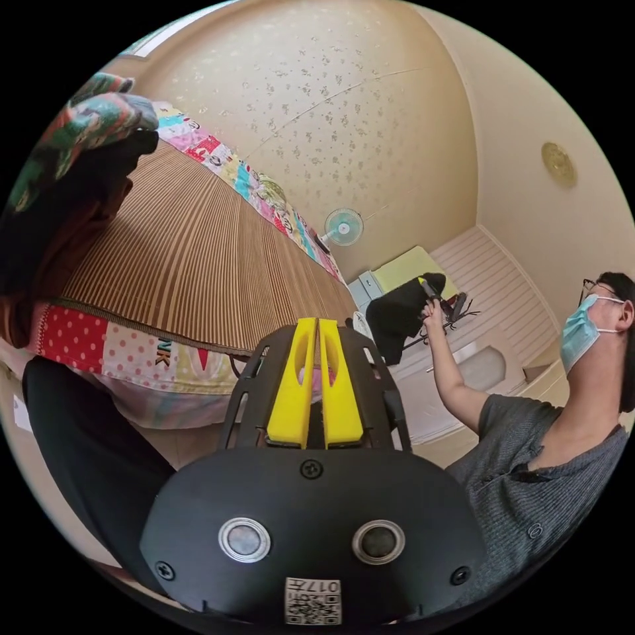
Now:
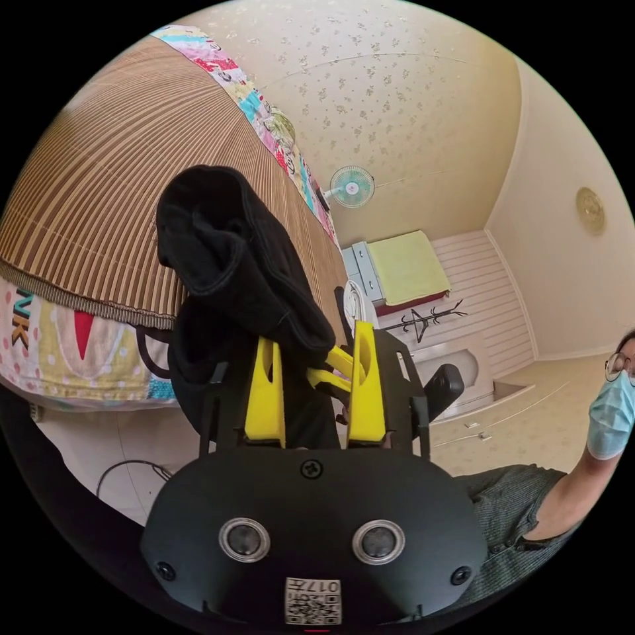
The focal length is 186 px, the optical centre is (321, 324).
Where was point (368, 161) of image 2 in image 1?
[352, 199]
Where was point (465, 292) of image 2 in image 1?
[474, 290]
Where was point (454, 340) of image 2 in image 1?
[476, 340]
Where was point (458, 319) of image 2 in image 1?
[473, 319]
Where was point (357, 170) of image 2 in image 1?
[344, 212]
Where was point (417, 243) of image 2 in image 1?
[418, 259]
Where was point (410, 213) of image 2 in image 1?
[403, 234]
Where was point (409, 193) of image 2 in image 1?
[396, 216]
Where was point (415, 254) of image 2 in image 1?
[418, 270]
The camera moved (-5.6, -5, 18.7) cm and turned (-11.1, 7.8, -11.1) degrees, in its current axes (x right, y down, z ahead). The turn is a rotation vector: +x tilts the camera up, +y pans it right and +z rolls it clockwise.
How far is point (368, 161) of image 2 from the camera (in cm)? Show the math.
Match in image 1: (352, 199)
Lens distortion: too large to triangulate
Estimated depth ~ 146.6 cm
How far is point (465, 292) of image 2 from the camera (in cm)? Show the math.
Match in image 1: (474, 290)
Lens distortion: too large to triangulate
Estimated depth ~ 244.7 cm
